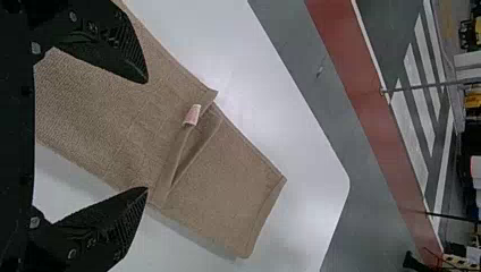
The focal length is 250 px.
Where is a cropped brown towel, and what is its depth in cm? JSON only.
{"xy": [110, 126], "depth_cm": 27.1}
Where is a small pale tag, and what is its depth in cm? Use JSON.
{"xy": [191, 120], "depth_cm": 31.7}
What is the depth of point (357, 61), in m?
2.645
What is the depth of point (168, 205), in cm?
32.0
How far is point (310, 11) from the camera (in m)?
2.044
